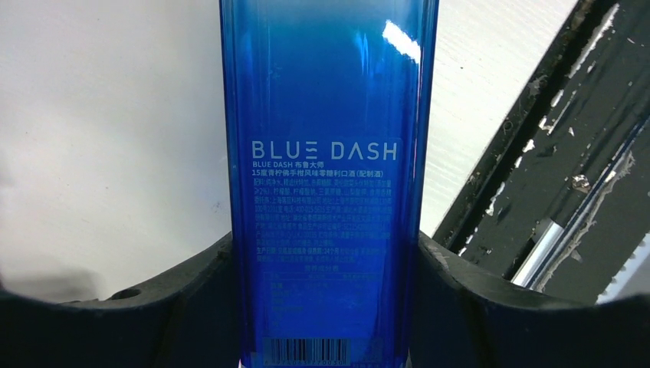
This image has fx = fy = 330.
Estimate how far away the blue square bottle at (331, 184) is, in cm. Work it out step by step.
Real span: about 6.3 cm
Opposite edges: (231, 184), (422, 184)
Apparent span = 422 - 231 = 191 px
Depth = focal length * real span / apparent span = 330 * 6.3 / 191 = 10.9 cm
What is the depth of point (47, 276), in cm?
23.0
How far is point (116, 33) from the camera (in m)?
0.19
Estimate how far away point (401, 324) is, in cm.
12.0
